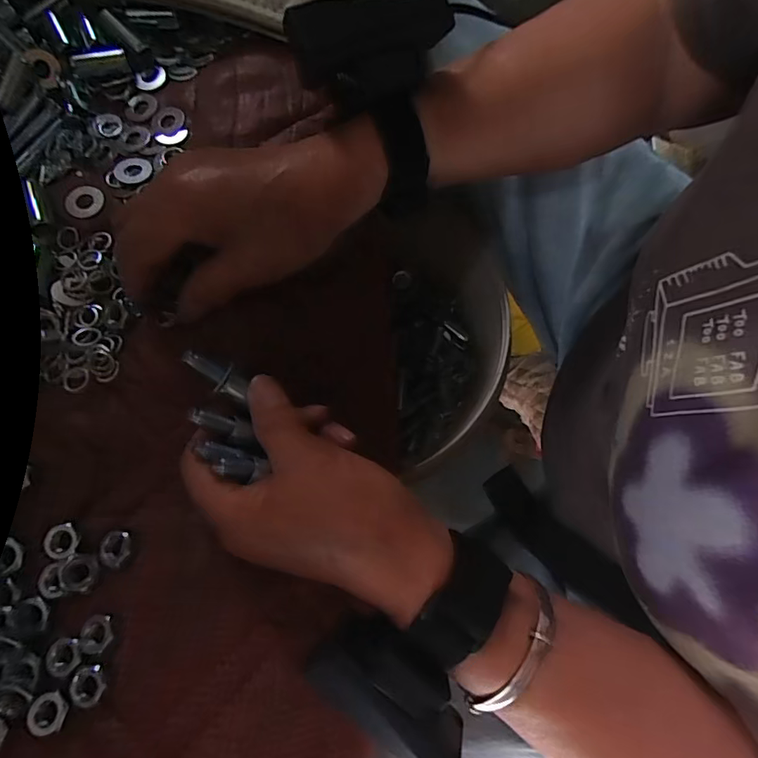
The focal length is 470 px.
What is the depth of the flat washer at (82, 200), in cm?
27.7
